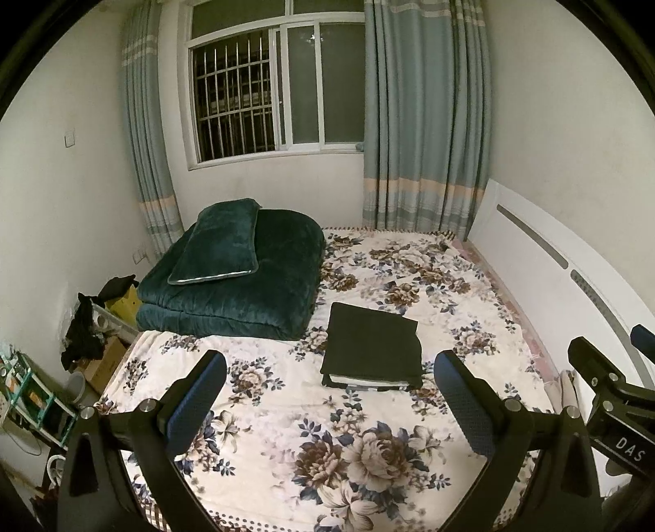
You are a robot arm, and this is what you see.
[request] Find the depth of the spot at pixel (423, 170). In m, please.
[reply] 1.46 m.
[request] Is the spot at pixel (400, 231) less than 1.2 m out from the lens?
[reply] No.
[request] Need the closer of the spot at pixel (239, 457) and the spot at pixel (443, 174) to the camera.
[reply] The spot at pixel (239, 457).
